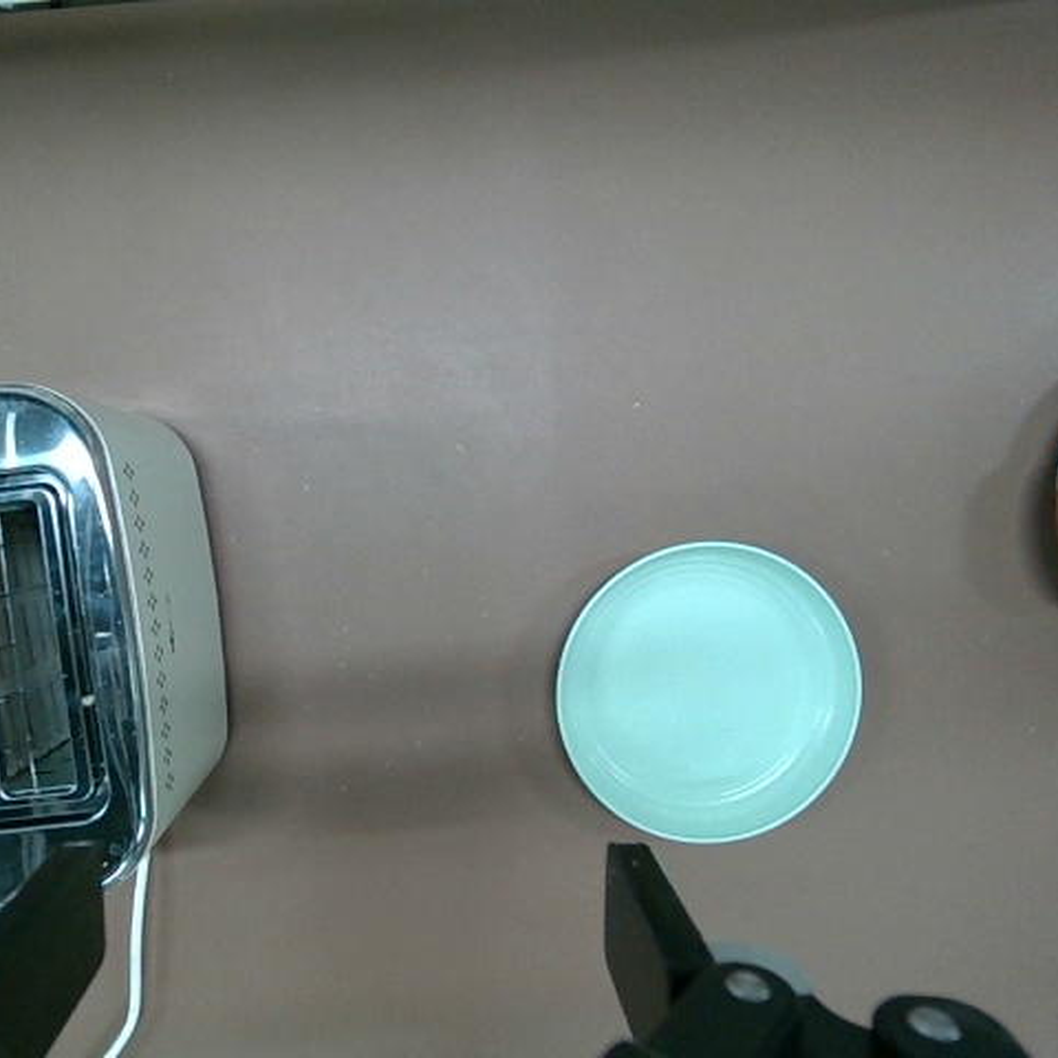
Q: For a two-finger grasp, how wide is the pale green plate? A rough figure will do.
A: 200 mm
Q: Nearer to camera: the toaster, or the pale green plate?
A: the toaster
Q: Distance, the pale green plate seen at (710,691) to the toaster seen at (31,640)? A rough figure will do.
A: 419 mm
